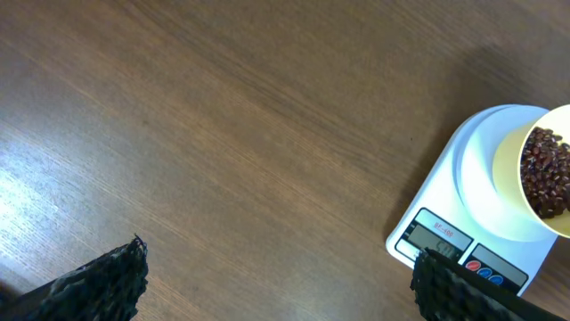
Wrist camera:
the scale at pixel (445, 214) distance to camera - 307 mm
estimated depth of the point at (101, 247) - 305 mm
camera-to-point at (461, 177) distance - 299 mm
